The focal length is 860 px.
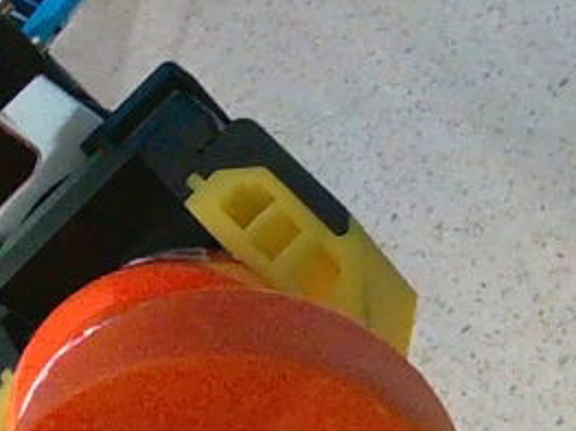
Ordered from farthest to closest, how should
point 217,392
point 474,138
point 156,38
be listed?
point 156,38 > point 474,138 > point 217,392

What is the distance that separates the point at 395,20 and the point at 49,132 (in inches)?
12.28

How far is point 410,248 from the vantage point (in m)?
0.436

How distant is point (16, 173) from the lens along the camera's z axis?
187mm

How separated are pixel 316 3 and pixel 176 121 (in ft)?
1.138

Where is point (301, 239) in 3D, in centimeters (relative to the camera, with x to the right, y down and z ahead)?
(0.3, 0.5, 18.8)

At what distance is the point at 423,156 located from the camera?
44.9cm

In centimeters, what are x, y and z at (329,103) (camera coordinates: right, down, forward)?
(2.4, -6.5, 50.1)

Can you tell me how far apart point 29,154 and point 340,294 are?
74 mm

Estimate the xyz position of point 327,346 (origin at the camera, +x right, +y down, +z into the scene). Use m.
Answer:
(0.004, 0.012, 0.081)

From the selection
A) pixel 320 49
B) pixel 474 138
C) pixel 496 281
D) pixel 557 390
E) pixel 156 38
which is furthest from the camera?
pixel 156 38

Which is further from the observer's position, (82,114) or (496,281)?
(496,281)

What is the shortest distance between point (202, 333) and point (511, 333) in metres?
0.330

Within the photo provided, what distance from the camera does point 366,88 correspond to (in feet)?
1.595

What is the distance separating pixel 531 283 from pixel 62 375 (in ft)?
1.105

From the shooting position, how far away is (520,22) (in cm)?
43.8

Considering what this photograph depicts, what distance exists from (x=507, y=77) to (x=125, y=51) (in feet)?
1.061

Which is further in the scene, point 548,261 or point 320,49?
point 320,49

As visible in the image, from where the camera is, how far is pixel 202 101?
22.2cm

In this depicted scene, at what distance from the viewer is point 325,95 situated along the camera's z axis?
0.506 metres

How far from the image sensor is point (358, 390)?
7.7 cm

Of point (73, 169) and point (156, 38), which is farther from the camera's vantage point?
point (156, 38)

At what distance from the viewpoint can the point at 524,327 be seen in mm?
387
